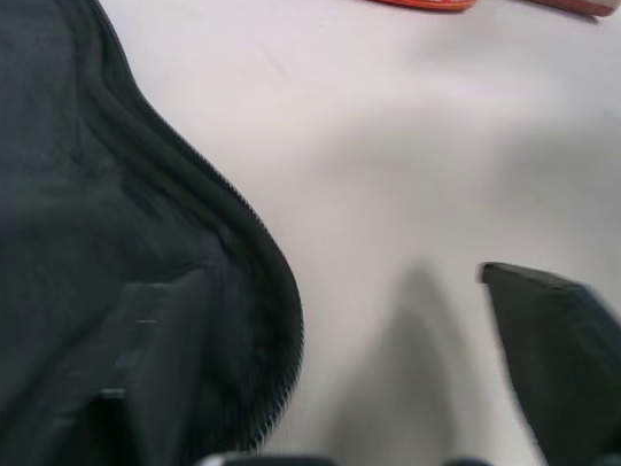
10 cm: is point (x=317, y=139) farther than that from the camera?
yes
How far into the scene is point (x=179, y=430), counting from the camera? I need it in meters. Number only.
0.075
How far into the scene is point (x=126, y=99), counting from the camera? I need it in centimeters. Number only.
14.3
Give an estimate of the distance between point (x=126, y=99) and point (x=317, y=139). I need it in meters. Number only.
0.066
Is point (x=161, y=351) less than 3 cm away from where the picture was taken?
no
